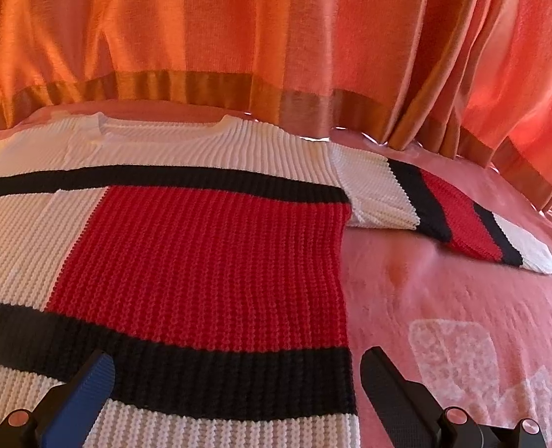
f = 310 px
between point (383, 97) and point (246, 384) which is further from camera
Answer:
point (383, 97)
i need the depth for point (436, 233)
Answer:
around 12.4 inches
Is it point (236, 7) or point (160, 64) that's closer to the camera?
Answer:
point (236, 7)
